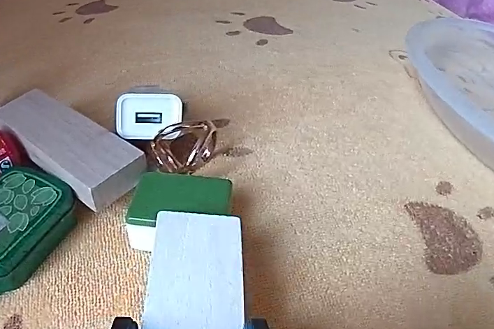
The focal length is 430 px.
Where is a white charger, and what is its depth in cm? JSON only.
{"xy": [148, 114], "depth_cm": 19.0}
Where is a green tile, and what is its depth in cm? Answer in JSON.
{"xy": [179, 195], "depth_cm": 17.0}
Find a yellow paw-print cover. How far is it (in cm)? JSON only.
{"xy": [326, 79], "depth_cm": 26.6}
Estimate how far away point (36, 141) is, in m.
0.18
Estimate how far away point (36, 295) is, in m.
0.16
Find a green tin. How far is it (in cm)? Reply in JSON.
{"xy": [5, 233], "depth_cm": 16.0}
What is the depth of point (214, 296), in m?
0.13
